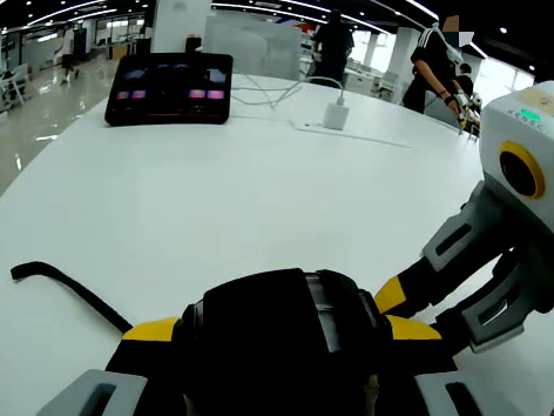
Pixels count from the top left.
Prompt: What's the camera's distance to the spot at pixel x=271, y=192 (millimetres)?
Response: About 273mm

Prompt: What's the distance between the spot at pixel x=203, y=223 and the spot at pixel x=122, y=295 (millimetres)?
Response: About 97mm

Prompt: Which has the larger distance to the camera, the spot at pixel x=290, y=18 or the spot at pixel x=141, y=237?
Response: The spot at pixel x=290, y=18

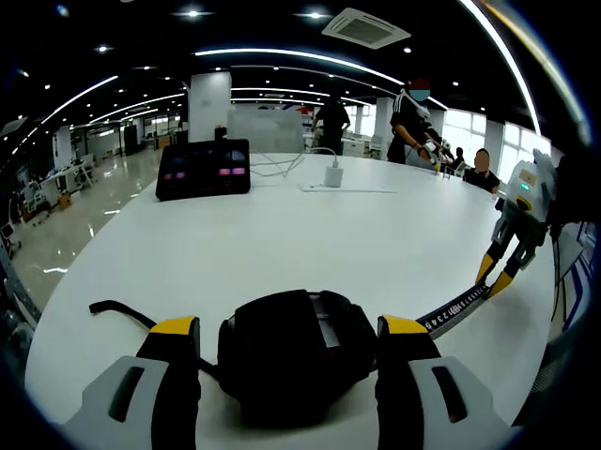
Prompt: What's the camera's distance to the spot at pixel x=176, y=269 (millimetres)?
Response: About 205mm

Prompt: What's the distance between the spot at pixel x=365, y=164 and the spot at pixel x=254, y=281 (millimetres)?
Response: About 932mm

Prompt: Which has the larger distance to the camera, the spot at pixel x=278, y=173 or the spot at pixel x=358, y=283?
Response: The spot at pixel x=278, y=173

